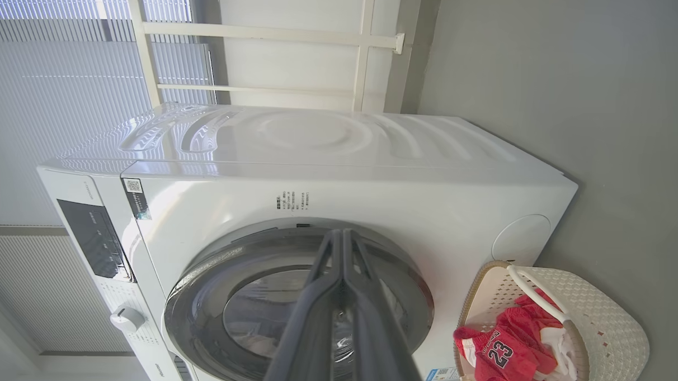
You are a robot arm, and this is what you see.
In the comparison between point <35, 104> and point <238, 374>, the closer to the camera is point <238, 374>.
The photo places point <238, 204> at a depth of 37 centimeters.
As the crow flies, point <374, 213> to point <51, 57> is 133 centimeters.
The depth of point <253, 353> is 54 centimeters.
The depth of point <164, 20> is 90 centimeters.
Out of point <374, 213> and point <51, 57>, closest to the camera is point <374, 213>.
